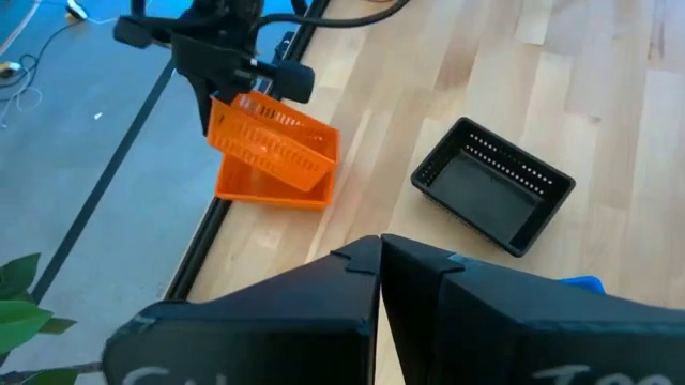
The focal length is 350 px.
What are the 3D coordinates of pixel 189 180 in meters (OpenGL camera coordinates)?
(-0.789, 0.076, -1.755)

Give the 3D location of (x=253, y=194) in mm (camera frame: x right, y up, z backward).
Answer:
(-138, 2, -521)

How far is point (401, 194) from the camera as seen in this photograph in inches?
19.91

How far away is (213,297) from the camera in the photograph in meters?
0.49

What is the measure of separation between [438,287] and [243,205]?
50.5cm

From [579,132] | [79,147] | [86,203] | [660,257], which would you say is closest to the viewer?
[660,257]

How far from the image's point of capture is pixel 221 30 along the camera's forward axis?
32.6 cm

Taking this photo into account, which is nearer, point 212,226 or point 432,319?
point 432,319

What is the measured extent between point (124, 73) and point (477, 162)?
240.0 cm

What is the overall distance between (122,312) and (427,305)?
1839mm

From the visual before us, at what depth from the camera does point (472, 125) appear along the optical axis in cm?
47.3

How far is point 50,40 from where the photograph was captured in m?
2.42

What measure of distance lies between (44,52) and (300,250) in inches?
116.00

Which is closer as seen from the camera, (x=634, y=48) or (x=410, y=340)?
(x=410, y=340)

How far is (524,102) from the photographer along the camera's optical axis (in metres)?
0.54

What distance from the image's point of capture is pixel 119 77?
2.15m

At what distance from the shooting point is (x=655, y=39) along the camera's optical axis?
0.54 metres

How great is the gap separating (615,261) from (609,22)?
40.8 centimetres

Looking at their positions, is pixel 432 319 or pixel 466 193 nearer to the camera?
pixel 432 319

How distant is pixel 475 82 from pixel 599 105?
0.599 ft

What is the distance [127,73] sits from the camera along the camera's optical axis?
2156 millimetres

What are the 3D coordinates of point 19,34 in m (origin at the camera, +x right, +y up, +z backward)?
(-2.364, 1.166, -2.499)

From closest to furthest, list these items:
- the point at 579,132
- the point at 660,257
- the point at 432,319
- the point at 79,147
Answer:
the point at 432,319, the point at 660,257, the point at 579,132, the point at 79,147
